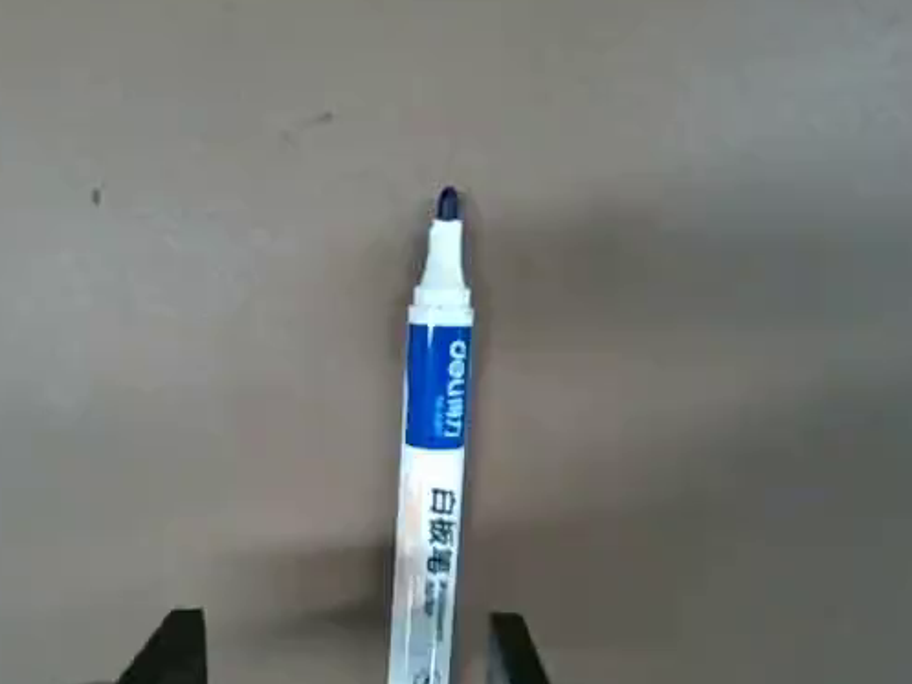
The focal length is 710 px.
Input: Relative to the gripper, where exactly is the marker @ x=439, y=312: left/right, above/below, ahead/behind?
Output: right: 2.0cm, up: 7.1cm and forward: 0.9cm
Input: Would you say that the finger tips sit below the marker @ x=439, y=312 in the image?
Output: yes
